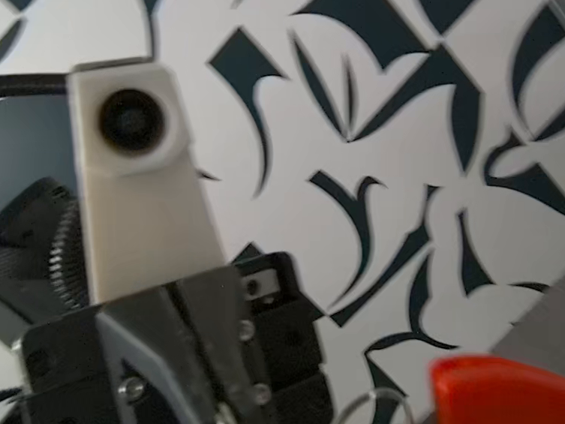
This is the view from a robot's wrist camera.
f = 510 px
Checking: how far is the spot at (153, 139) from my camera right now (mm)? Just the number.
177
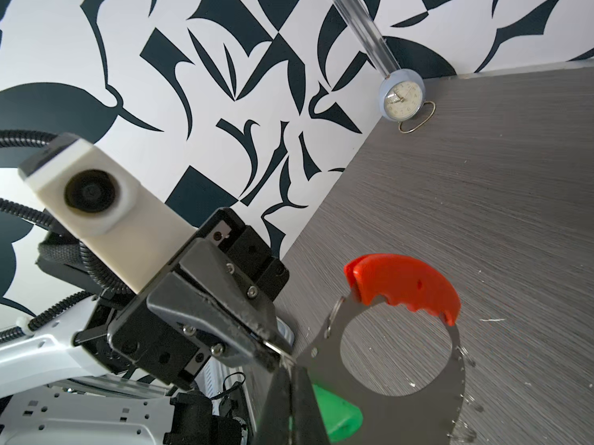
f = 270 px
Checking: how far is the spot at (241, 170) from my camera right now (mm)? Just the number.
643
